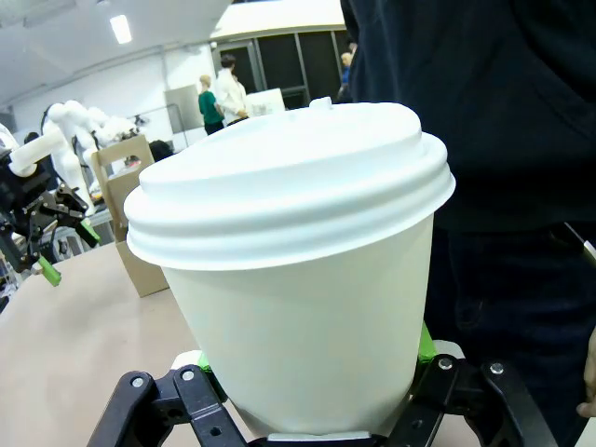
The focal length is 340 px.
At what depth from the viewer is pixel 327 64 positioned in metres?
6.19

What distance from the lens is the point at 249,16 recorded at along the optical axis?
17.279 feet

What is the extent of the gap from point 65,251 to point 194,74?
482.3cm

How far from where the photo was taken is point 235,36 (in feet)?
17.98

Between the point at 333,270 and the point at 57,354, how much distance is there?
1.522ft

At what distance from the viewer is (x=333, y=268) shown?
6.6cm

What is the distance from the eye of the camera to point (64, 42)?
2.97 m

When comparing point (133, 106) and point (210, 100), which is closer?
point (210, 100)

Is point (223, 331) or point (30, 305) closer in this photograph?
point (223, 331)

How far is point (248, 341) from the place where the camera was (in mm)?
76

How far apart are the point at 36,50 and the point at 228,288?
4635 millimetres

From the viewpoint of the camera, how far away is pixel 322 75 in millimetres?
6213

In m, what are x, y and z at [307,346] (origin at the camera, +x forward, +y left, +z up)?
(0.075, -0.002, -0.027)

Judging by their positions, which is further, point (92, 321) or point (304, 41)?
point (304, 41)

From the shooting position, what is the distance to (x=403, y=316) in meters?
0.08

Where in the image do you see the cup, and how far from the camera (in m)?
(298,279), 0.066 m

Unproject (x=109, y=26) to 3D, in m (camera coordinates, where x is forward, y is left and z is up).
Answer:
(3.183, 2.342, 2.518)

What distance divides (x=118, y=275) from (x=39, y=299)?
19.2 centimetres
